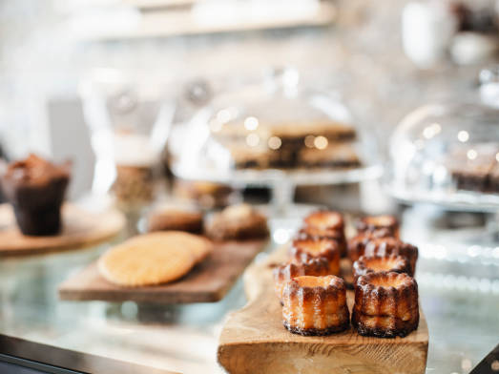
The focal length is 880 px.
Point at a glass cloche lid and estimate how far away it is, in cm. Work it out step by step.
Position in the image: (273, 135)
Opposite edges: (174, 135), (374, 143)
Size in the image = √((374 − 174)² + (143 − 135)²) = 200 px
Actual size ≈ 26.7 cm
Depth = focal length × actual size / size in the image = 880 × 26.7 / 200 = 117.5 cm
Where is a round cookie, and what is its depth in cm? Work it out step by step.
Position in the image: (153, 259)
Opposite edges: (99, 270), (211, 246)
Size in the image = √((211 − 99)² + (270 − 246)²) = 115 px
Actual size ≈ 11.5 cm
Depth = focal length × actual size / size in the image = 880 × 11.5 / 115 = 88.0 cm
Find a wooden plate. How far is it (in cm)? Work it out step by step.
Position in the image: (309, 355)
Opposite edges: (225, 326), (426, 361)
Size in the image = √((426 − 225)² + (361 − 326)²) = 204 px
Actual size ≈ 16.4 cm
Depth = focal length × actual size / size in the image = 880 × 16.4 / 204 = 70.7 cm
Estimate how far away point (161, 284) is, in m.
0.859
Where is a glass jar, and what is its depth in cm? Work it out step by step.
Position in the image: (127, 134)
Opposite edges: (119, 71), (135, 207)
Size in the image = √((135 − 119)² + (207 − 71)²) = 137 px
Actual size ≈ 23.2 cm
Depth = focal length × actual size / size in the image = 880 × 23.2 / 137 = 149.0 cm
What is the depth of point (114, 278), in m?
0.858
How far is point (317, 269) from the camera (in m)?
0.761
